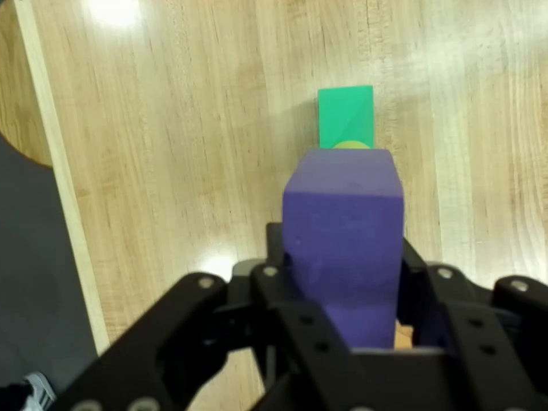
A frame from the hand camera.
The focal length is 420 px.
<question>How far does the camera sit from the purple block at 345,246? A rough figure will do.</question>
<answer>14 centimeters</answer>
<question>What is the distance between pixel 512,140 and the purple block at 345,246, measured point to point? A rough figure will do.</question>
<answer>28 centimeters</answer>
<question>Identify whichever of pixel 452,313 and pixel 69,151 lies farther from the camera.</question>
<answer>pixel 69,151</answer>
<question>How much extra distance from the camera does pixel 512,140 have compared with pixel 364,213? A rough figure will do.</question>
<answer>21 centimeters</answer>
<question>Distance from camera to pixel 29,233: does it exceed 300 centimeters?</question>
<answer>no</answer>
<question>Let me know the depth of pixel 3,207. A rough figure will do.</question>
<answer>166 centimeters</answer>
<question>Pixel 452,313 from pixel 29,233, distance? A rough figure will do.</question>
<answer>188 centimeters</answer>
<question>What's the distance to pixel 497,140 from the camera position? A rough figure will do.</question>
<answer>35 centimeters</answer>
